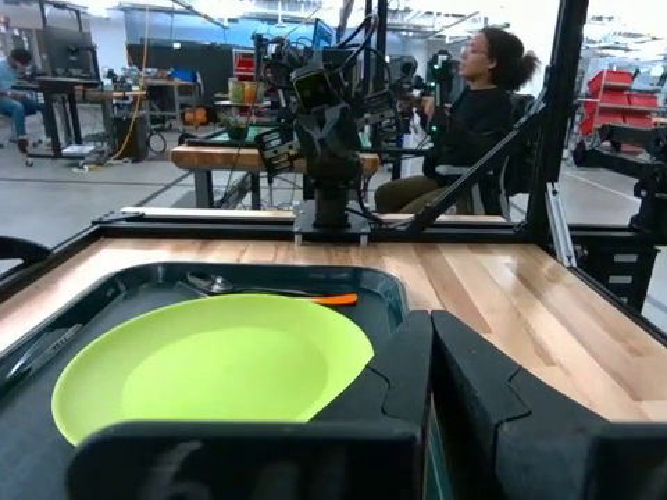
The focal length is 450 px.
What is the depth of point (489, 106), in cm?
186.8
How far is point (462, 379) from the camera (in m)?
0.073
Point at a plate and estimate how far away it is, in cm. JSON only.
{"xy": [229, 359], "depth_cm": 42.0}
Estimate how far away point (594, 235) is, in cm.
81.4
